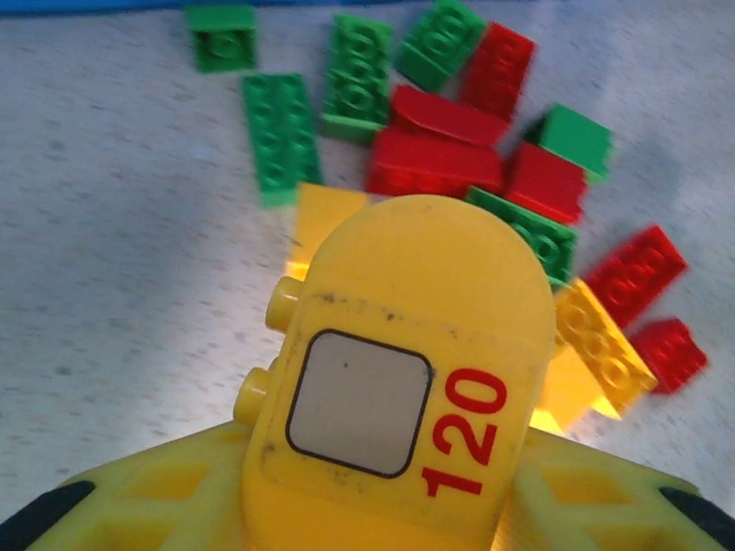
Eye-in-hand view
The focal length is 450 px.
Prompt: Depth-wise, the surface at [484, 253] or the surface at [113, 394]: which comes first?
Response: The surface at [484, 253].

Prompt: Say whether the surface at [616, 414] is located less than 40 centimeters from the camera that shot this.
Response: Yes.

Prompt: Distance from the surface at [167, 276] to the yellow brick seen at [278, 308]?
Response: Approx. 15.2 centimeters.

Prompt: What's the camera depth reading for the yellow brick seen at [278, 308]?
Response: Approx. 7.5 centimeters.

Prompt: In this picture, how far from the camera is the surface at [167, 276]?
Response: Approx. 20.6 centimeters.

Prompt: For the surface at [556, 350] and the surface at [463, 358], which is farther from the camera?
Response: The surface at [556, 350].

